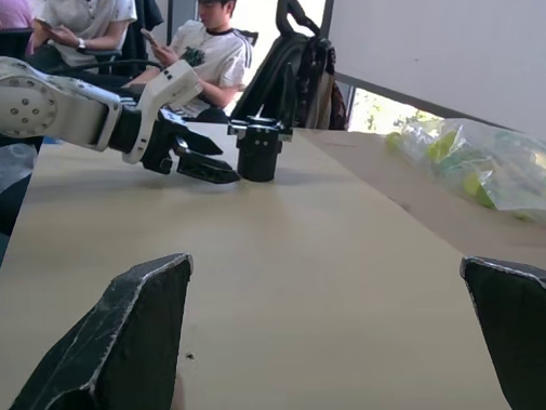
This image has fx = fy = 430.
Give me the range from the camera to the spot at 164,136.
Roughly 18.2 inches.
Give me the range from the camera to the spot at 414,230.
Roughly 16.5 inches.
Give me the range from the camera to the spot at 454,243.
Roughly 15.6 inches.
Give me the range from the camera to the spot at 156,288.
Roughly 3.1 inches.
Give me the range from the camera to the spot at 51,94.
Roughly 15.5 inches.
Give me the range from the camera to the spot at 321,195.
Roughly 19.2 inches.
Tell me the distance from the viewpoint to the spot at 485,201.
Roughly 20.2 inches from the viewpoint.
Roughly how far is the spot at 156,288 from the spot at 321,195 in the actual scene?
Around 16.4 inches.
